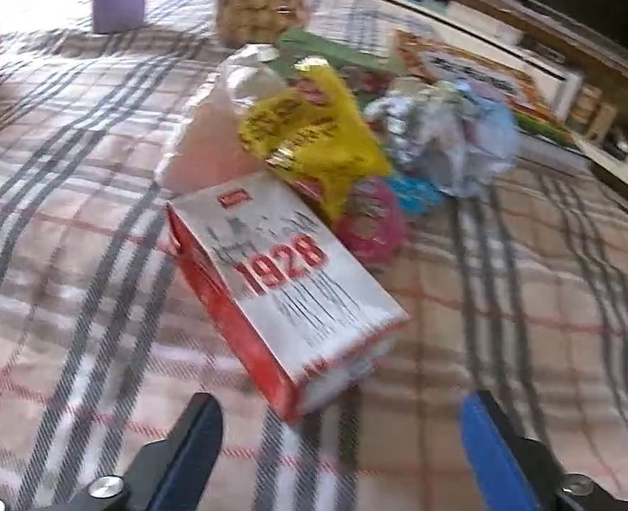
The real-world distance between pixel column 167, row 343 and pixel column 584, row 98 is approximately 1.698 m.
The distance between the camera and pixel column 626, row 121 comes out to 1.327 m.
From the camera's viewpoint, the closer of pixel column 495, row 319 and pixel column 167, row 343 is pixel column 167, row 343.
